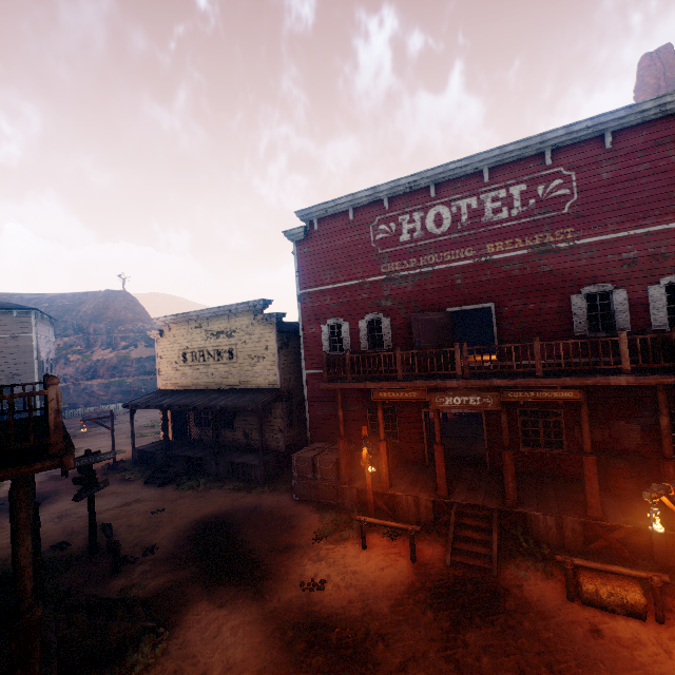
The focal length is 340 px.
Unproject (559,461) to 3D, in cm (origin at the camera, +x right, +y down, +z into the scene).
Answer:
(776, 433, 1180)

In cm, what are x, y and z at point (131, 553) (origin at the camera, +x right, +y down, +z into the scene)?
(-665, 695, 1088)

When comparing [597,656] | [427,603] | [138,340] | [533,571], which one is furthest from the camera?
[138,340]

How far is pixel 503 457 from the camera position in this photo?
10125mm

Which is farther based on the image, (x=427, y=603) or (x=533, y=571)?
(x=533, y=571)

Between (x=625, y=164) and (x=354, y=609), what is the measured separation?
15152mm

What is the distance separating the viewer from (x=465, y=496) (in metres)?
10.9

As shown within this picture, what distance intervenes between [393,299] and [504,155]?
21.6ft

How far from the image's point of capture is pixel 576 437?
37.9 feet

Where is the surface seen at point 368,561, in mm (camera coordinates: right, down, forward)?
(881, 6345, 9555)

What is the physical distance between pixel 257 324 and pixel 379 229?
8.01 meters

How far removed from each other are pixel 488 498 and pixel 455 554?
2.19 m

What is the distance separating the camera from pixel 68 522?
13.4 metres

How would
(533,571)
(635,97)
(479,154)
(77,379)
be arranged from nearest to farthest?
(533,571) → (479,154) → (77,379) → (635,97)

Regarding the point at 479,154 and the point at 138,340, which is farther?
the point at 138,340

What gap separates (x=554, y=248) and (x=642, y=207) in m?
2.57

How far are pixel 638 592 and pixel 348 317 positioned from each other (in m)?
12.1

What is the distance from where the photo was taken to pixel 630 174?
1081 centimetres

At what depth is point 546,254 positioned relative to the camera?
11.9 m

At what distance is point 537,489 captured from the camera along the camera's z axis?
430 inches

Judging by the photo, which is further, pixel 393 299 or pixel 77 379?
pixel 77 379

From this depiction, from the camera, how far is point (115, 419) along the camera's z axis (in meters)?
36.9

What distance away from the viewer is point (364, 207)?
15.2 metres
